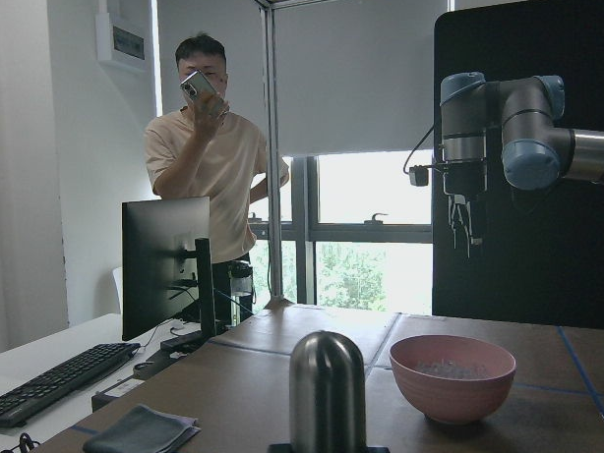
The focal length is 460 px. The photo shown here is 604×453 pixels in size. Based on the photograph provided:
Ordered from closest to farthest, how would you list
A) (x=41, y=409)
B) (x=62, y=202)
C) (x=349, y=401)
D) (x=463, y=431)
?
1. (x=349, y=401)
2. (x=463, y=431)
3. (x=41, y=409)
4. (x=62, y=202)

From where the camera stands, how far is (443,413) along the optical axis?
68.1 cm

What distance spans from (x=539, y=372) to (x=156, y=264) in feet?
2.920

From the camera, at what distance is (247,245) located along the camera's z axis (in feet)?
6.180

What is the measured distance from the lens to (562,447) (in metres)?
0.645

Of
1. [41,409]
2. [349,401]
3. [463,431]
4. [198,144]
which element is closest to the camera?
[349,401]

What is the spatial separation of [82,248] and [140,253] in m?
1.431

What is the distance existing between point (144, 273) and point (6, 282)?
67.33 inches

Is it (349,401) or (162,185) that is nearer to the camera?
(349,401)

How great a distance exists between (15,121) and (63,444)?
6.697 ft

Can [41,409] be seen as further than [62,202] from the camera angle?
No

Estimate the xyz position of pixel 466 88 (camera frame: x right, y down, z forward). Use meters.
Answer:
(0.284, -0.238, 0.794)

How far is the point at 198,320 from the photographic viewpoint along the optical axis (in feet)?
5.206

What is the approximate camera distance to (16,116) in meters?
2.217

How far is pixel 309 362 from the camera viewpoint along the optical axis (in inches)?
5.73

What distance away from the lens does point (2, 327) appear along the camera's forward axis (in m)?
2.367

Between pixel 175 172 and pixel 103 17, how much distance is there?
4.476 feet

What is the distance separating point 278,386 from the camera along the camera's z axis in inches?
34.06

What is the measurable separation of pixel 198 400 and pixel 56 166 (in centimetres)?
176.4

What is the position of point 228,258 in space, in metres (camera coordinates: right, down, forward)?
(-0.287, 0.127, 1.791)

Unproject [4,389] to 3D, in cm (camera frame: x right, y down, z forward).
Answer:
(-72.3, 39.7, 109.7)

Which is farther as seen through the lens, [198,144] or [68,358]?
[198,144]

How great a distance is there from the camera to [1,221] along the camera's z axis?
2.317 m
